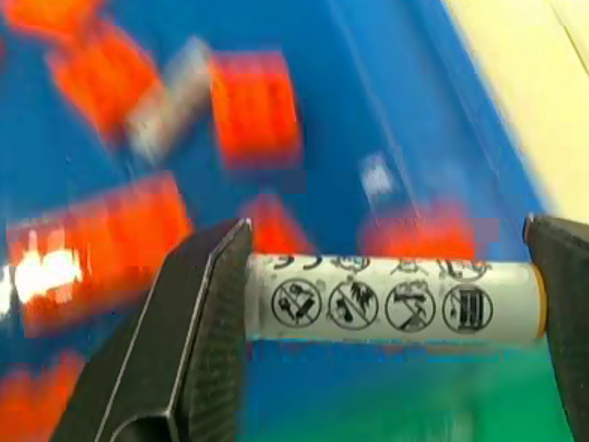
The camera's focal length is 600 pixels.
object length the silver battery at (301, 298) = 1.8 inches
the silver battery at (301, 298) est. width = 0.5 inches
depth at the silver battery at (301, 298) = 3.7 inches
